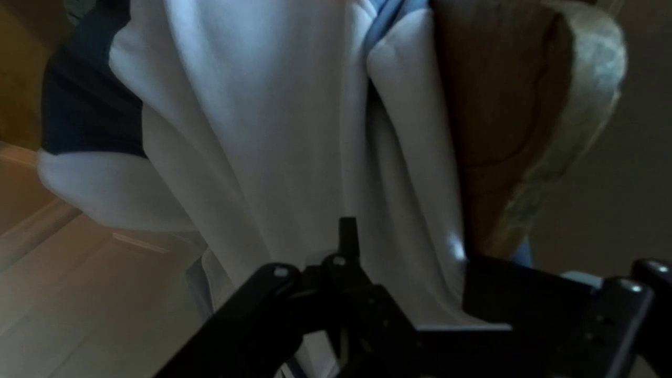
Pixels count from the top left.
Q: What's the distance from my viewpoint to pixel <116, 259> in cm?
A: 121.2cm
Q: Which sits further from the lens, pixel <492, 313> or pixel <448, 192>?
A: Pixel <448, 192>
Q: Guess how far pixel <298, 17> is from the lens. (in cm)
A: 25.3cm
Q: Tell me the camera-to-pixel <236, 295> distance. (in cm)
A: 10.7cm
